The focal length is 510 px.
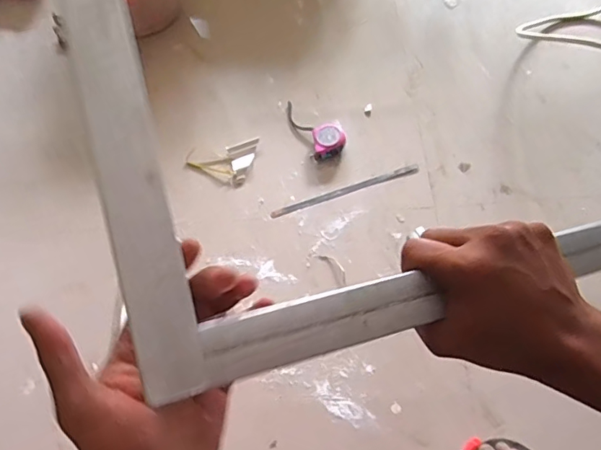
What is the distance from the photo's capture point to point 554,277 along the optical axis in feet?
0.996

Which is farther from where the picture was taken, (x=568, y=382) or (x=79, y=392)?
(x=568, y=382)

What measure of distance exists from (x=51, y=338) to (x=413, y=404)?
0.664 metres

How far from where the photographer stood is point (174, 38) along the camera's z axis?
1321 mm

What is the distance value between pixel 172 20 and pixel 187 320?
1.215m

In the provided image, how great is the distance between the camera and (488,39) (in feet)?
4.052

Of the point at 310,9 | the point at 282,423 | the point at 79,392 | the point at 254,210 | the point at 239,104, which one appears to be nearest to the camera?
the point at 79,392

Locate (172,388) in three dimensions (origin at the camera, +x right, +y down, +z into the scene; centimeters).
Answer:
(-6.7, 8.6, 26.3)

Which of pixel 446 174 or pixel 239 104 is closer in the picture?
pixel 446 174

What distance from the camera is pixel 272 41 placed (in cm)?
128.1

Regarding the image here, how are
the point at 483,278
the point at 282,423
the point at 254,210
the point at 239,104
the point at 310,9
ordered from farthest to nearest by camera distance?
the point at 310,9 > the point at 239,104 > the point at 254,210 > the point at 282,423 > the point at 483,278

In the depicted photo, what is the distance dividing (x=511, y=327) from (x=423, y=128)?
0.842 m

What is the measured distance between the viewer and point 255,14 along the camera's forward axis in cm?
134.4

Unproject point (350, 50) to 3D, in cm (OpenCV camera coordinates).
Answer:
(12.0, -41.4, 122.7)

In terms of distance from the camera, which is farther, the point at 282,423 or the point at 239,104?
the point at 239,104

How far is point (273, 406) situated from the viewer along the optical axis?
0.808 m

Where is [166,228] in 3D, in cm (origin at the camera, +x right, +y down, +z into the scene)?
(-7.4, 0.3, 28.1)

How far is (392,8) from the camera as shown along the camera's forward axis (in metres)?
1.296

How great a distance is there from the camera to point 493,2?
133.6cm

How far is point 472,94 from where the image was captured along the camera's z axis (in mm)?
1118

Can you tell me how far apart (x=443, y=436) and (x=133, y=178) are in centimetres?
69.4

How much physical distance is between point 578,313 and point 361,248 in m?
0.654

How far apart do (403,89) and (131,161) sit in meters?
0.954
